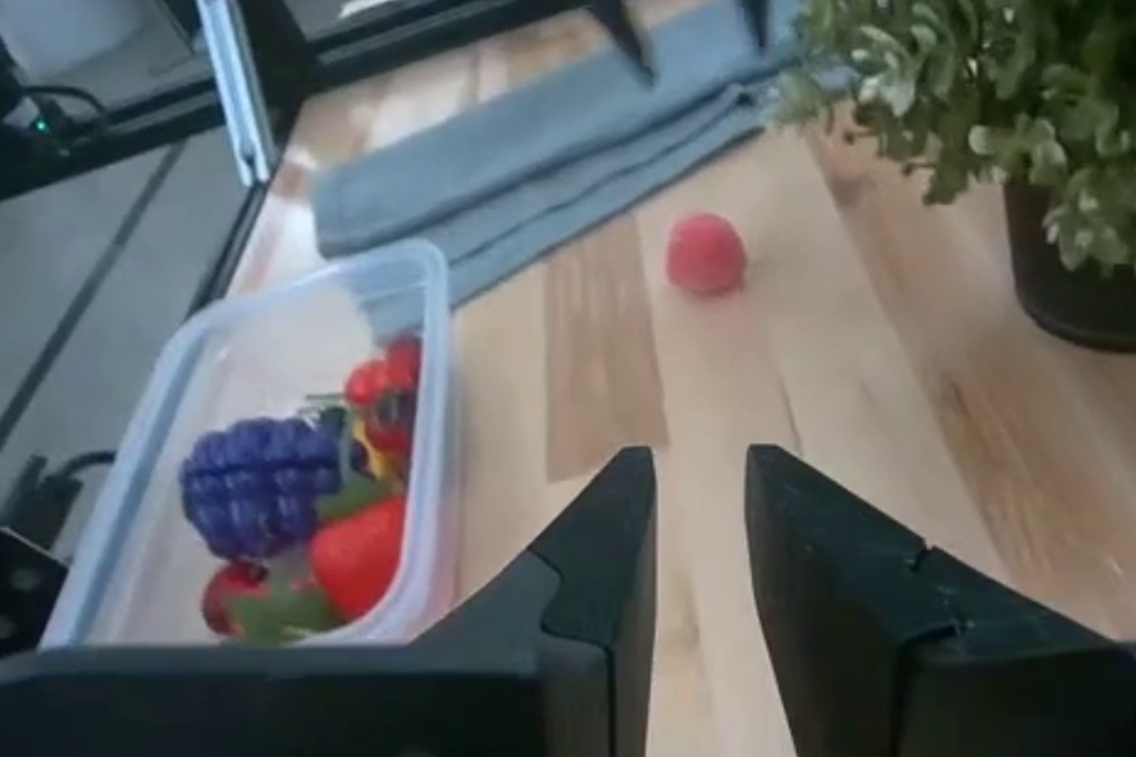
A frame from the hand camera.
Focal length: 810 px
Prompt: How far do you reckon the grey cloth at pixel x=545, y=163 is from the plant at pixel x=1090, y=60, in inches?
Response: 11.8

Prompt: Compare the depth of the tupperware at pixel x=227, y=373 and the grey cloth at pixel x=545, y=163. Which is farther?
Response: grey cloth

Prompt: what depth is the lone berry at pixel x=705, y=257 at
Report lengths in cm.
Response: 31.7

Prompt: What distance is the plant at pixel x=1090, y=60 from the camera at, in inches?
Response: 6.4

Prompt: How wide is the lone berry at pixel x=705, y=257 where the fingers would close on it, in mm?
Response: 31

